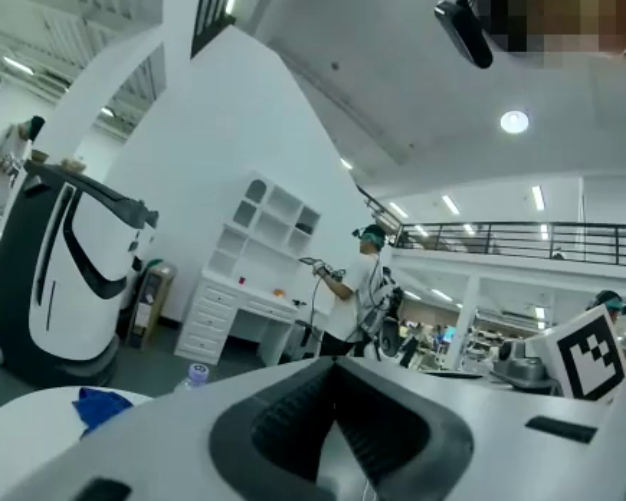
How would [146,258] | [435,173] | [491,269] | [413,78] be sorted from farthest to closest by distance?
[435,173]
[413,78]
[491,269]
[146,258]

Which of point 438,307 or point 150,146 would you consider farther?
point 438,307

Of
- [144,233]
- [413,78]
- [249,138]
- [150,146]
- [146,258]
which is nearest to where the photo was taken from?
[144,233]

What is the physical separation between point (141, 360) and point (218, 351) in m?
0.643

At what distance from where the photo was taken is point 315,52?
409.6cm

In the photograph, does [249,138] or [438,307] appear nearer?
[249,138]

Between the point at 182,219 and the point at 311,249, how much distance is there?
4.918ft

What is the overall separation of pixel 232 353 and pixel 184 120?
8.236 feet

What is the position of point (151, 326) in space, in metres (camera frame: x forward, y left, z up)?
(1.470, 1.285, -0.593)

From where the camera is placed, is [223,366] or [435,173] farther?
[435,173]

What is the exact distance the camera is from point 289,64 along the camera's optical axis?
15.073 feet

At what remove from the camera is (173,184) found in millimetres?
1937

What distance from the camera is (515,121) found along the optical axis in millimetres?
2555

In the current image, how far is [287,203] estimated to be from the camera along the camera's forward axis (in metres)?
2.414

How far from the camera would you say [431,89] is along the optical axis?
3864 mm

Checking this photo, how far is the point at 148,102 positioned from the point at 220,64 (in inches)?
60.46

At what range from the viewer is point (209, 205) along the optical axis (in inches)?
83.07

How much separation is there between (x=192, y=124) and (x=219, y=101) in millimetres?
419

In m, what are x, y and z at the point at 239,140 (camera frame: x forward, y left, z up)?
(2.211, 0.825, 1.217)

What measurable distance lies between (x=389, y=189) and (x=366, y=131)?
2.346 m

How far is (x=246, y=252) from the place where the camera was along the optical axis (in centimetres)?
224.2

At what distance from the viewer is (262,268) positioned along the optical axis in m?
2.401

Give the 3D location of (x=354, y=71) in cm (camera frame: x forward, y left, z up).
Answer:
(425.0, -92.8, 430.3)
